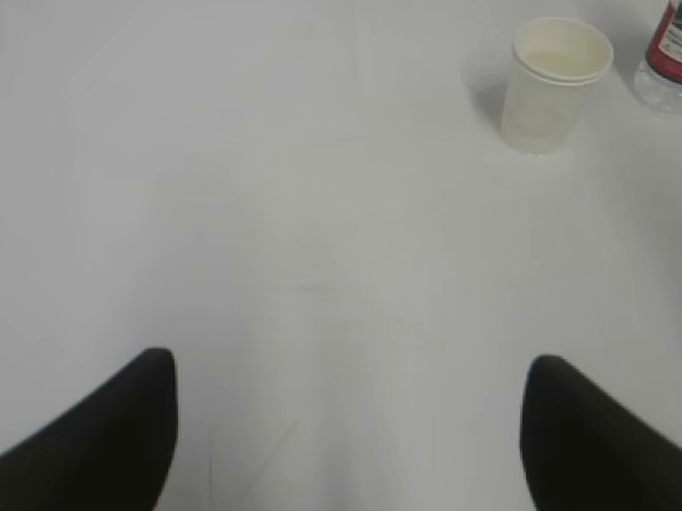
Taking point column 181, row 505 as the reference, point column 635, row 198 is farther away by 136 mm.
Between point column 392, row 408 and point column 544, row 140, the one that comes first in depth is point column 392, row 408.
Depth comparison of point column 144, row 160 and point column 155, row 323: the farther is point column 144, row 160.
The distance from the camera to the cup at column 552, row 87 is 437 mm.
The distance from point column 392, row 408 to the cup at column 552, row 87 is 254 mm.
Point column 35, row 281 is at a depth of 420 mm.
